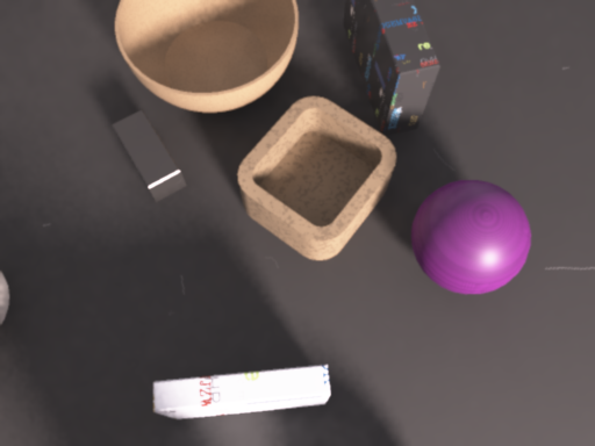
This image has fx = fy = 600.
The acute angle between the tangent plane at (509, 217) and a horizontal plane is 24 deg.
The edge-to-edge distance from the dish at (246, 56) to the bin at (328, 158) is 2.0 cm.
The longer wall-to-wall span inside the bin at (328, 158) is 6.1 cm.
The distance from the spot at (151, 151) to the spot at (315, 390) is 17.4 cm.
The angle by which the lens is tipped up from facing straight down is 21 deg.
